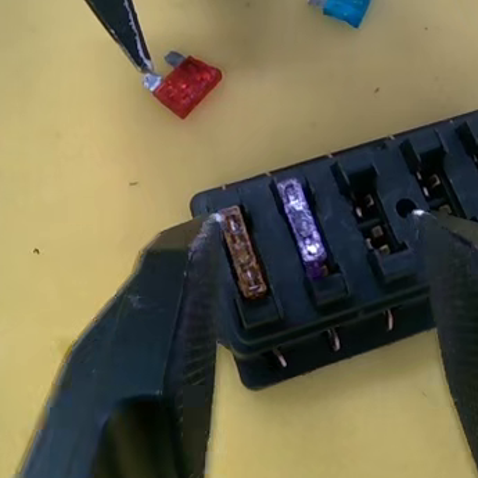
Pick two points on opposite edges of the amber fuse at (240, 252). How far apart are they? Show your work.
Real size: about 2.2 cm
Endpoints: (226, 208), (256, 298)
Size in the image = sqrt((256 - 226)^2 + (298 - 208)^2) = 95 px
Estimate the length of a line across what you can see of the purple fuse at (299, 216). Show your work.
Real size: about 2.3 cm
Endpoints: (286, 180), (321, 275)
Size in the image = sqrt((321 - 286)^2 + (275 - 180)^2) = 101 px
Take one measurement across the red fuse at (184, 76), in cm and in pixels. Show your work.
Real size: about 1.8 cm
Endpoints: (161, 102), (200, 60)
Size in the image = sqrt((200 - 161)^2 + (102 - 60)^2) = 57 px
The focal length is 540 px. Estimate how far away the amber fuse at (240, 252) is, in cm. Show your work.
Distance from the camera = focal length * real size / size in the image = 540 * 2.2 / 95 = 12.5 cm
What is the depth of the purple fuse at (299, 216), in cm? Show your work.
Distance from the camera = focal length * real size / size in the image = 540 * 2.3 / 101 = 12.3 cm
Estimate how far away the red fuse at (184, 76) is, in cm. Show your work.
Distance from the camera = focal length * real size / size in the image = 540 * 1.8 / 57 = 17.1 cm
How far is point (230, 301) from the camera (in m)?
0.119
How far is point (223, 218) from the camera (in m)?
0.124
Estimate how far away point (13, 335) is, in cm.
13.5
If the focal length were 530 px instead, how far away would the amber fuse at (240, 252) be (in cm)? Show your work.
Distance from the camera = focal length * real size / size in the image = 530 * 2.2 / 95 = 12.3 cm
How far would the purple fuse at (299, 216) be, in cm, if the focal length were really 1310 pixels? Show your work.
Distance from the camera = focal length * real size / size in the image = 1310 * 2.3 / 101 = 29.8 cm
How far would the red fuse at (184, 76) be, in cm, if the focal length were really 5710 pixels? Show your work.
Distance from the camera = focal length * real size / size in the image = 5710 * 1.8 / 57 = 180.3 cm
